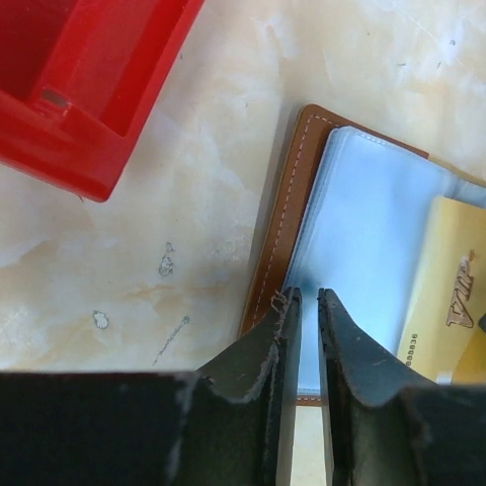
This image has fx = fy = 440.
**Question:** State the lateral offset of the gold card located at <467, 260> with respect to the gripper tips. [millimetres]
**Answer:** right by 66 millimetres

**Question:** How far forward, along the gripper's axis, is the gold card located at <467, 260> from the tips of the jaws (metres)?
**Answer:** 0.029 metres

